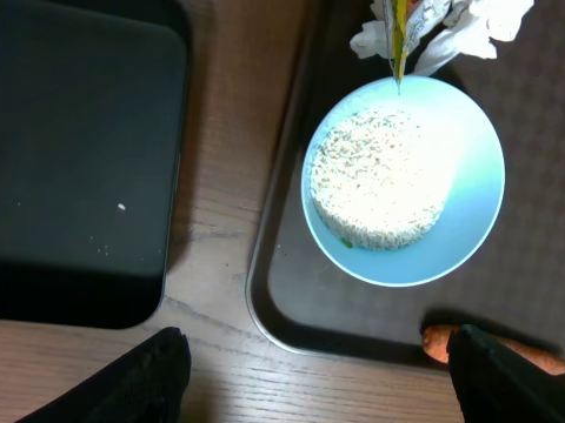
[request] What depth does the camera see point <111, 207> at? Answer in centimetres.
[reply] 25.1 cm
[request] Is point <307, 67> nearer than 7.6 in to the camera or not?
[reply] No
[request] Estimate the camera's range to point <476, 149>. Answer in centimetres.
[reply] 22.2 cm
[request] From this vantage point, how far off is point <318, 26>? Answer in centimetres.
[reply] 23.7 cm
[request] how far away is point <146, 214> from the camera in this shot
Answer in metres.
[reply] 0.253 m
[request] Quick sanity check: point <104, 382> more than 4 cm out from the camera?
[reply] Yes
